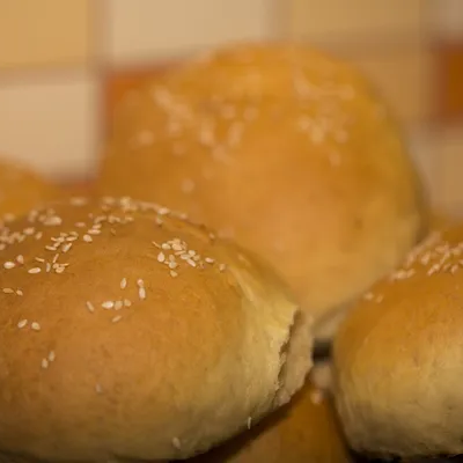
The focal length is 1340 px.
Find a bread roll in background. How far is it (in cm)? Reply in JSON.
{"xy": [277, 164], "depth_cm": 48.2}
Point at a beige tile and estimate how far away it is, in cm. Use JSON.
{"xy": [13, 122], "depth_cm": 59.1}
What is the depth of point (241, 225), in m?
0.477
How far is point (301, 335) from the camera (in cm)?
44.1
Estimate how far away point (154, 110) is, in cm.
51.9
